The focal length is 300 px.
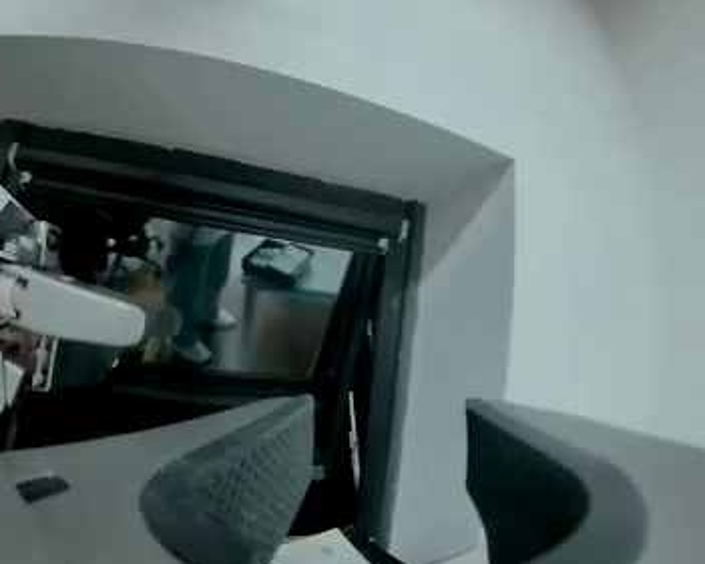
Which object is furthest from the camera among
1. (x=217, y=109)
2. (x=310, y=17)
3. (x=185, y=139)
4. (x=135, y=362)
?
(x=135, y=362)

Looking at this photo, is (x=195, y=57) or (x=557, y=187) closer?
(x=195, y=57)

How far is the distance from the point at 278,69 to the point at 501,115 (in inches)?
13.60

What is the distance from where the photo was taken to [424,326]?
2.030ft

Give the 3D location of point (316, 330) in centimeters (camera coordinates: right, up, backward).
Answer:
(-18.4, -24.4, -153.5)

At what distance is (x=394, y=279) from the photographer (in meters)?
0.649

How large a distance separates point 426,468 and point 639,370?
0.552 m

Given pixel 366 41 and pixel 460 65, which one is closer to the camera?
pixel 366 41

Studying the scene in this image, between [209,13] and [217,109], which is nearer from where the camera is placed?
[209,13]

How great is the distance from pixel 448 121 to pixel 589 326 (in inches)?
17.34

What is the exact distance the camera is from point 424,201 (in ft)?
2.143

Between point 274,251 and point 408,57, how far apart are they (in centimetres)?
113.6

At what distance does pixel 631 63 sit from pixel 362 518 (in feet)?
4.949

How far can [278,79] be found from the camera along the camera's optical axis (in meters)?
0.315

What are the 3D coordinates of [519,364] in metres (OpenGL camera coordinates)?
(0.237, -0.124, -0.394)

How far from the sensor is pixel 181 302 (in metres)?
1.492

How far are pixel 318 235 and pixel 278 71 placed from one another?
1.131ft

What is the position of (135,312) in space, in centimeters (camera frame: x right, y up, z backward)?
(-11.8, -1.8, -15.1)

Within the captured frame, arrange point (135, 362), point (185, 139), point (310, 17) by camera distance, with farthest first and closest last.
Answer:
1. point (135, 362)
2. point (185, 139)
3. point (310, 17)

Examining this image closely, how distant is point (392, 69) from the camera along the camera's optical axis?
0.349 metres

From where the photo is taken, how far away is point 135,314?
151 mm

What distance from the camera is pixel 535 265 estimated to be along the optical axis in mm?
411

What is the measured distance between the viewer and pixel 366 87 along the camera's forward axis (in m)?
0.336
